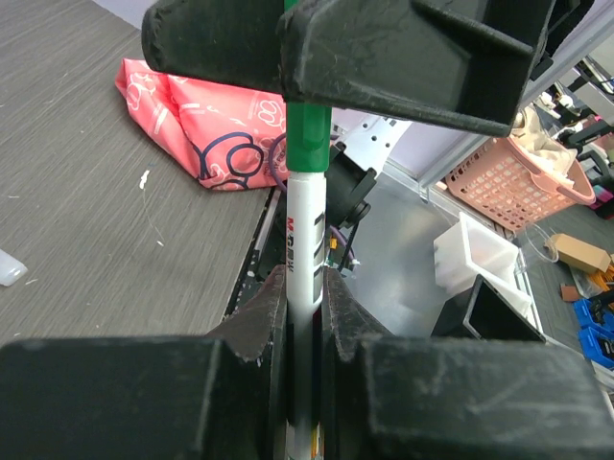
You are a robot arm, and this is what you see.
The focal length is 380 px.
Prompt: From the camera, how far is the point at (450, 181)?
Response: 0.832m.

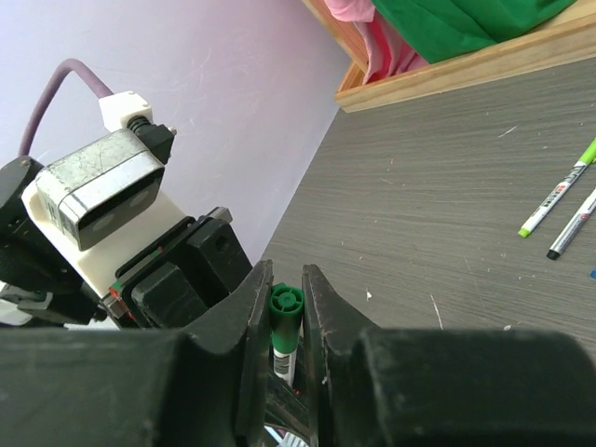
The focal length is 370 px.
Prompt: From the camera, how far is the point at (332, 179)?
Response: 0.738m.

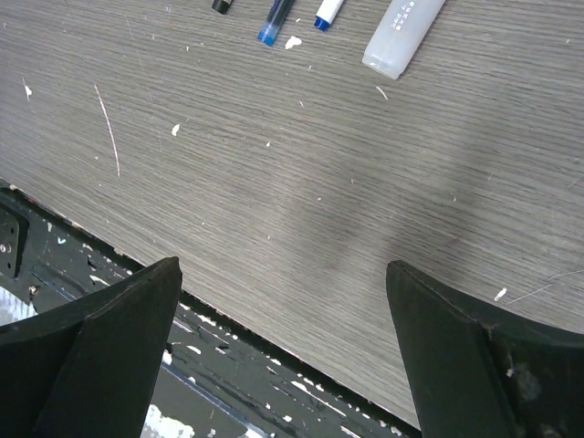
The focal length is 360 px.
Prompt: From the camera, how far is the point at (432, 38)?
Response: 0.184m.

